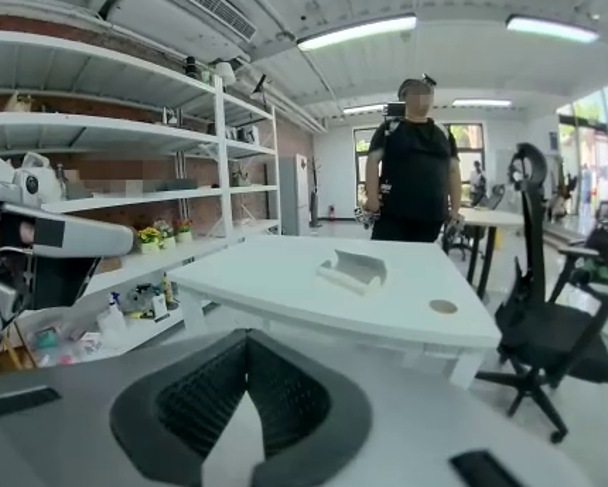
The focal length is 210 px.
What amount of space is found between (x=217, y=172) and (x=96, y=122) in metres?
1.778

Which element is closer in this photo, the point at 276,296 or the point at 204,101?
the point at 276,296

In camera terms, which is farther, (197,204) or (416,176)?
(197,204)

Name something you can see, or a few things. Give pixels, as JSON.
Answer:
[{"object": "glasses case", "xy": [351, 272]}, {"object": "black office chair", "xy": [549, 337]}]

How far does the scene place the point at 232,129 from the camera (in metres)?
2.031

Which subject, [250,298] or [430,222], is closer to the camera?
[250,298]

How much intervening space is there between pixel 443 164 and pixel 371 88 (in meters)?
3.400

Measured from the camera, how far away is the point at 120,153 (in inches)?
49.24

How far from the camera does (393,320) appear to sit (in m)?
0.383

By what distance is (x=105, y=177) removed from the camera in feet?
3.816

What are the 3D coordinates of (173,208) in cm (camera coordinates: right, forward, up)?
(-127.8, 182.2, 33.9)

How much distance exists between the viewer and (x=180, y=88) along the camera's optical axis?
4.022 ft

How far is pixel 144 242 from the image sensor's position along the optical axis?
1.188 metres

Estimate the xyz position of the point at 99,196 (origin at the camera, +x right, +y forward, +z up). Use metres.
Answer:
(-1.033, 0.759, 0.237)

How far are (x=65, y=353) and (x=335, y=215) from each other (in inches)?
248.79

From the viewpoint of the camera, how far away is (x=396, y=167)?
1.291 metres

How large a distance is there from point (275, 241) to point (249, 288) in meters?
0.486

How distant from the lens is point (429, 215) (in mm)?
1262
